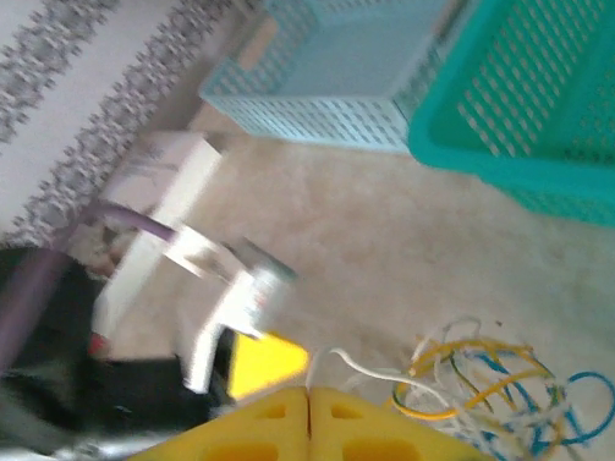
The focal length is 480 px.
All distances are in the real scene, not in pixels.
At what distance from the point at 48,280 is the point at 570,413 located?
0.26 m

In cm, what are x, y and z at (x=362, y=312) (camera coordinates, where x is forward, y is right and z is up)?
(36.9, 4.2, -6.3)

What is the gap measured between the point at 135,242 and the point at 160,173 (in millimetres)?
105

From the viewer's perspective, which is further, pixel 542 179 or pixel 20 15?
pixel 20 15

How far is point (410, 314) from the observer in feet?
1.13

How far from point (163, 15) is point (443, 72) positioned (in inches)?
23.03

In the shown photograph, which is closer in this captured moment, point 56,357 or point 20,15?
point 56,357

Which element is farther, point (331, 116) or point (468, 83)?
point (331, 116)

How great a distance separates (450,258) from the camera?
13.72 inches

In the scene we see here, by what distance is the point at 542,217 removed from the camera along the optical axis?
0.32 m

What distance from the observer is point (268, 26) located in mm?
606

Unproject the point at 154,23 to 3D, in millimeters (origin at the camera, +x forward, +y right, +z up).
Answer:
(730, -234, 316)

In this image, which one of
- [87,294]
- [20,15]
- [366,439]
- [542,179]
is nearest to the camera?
[366,439]

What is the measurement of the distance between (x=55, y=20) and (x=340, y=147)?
0.45 metres

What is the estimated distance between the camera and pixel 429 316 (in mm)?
335

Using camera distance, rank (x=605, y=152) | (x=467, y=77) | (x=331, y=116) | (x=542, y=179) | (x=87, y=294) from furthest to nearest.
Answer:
(x=331, y=116)
(x=605, y=152)
(x=467, y=77)
(x=542, y=179)
(x=87, y=294)

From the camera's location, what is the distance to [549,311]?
11.43 inches

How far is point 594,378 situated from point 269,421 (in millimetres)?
248

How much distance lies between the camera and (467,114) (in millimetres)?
299

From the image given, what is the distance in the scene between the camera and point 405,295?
35.5 cm

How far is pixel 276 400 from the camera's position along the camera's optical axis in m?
0.08

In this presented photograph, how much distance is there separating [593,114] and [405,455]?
34.4 centimetres

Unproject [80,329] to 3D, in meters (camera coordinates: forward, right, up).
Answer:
(0.173, -0.083, -0.036)
